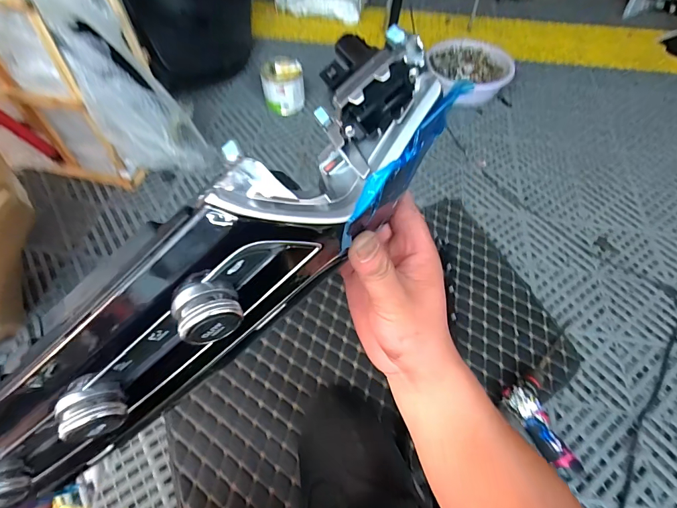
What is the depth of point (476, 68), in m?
1.601
